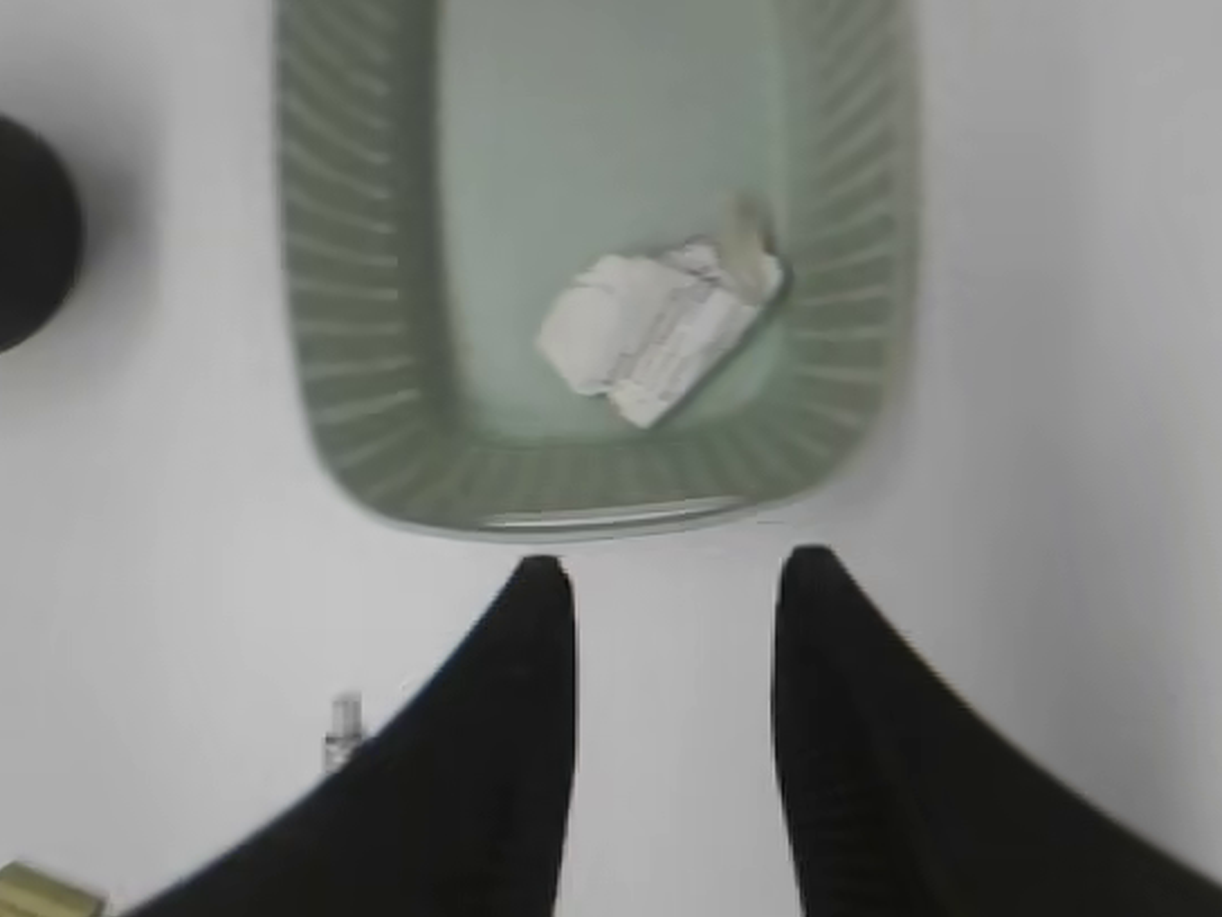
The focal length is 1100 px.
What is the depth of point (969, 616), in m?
0.362
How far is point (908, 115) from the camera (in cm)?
35.5
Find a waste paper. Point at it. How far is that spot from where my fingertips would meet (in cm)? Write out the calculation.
Where the fingertips would meet: at (679, 640), depth ~ 12.1 cm
Waste paper: at (654, 324), depth ~ 34.0 cm
Forward = object depth - fingertip depth = 34.0 - 12.1 = 21.9 cm
Right of the fingertips ~ -1.0 cm
Down from the fingertips ~ -5.1 cm
Straight-line distance = sqrt(forward**2 + right**2 + down**2) = sqrt(21.9**2 + (-1.0)**2 + (-5.1)**2) = 22.5 cm
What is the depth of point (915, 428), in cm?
35.9
